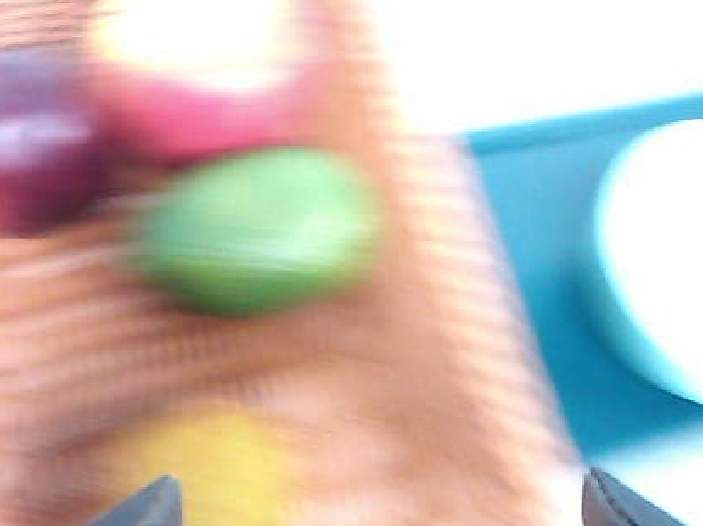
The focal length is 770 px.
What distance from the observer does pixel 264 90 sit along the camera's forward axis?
0.264 metres

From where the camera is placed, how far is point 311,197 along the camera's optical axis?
0.855 feet

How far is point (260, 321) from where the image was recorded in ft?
0.960

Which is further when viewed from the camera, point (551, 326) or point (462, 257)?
point (551, 326)

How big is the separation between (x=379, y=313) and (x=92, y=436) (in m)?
0.109

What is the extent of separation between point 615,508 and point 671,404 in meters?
0.229

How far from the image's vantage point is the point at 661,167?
0.994ft

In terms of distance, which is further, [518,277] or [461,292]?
[518,277]

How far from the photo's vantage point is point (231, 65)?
0.853 feet

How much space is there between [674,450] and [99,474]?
0.717ft

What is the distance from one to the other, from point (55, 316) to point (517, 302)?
180 mm

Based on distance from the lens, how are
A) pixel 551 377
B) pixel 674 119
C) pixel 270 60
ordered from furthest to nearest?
pixel 674 119 → pixel 551 377 → pixel 270 60

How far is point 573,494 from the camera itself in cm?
28.6

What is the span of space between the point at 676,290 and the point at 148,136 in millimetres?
221

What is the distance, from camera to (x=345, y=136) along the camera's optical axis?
0.299 m

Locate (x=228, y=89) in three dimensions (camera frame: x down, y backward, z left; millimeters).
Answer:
(-57, -260, 40)

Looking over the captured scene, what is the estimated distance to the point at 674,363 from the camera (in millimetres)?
280

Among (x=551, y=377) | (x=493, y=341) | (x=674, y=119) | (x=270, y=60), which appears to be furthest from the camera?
(x=674, y=119)

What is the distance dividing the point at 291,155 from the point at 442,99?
0.122 metres

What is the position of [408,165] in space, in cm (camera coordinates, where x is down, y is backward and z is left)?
(-3.4, -27.2, -2.0)

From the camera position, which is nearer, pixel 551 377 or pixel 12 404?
pixel 12 404

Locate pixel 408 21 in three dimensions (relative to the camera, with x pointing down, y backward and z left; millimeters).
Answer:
(-118, -384, -28)

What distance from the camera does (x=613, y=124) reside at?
0.370 meters
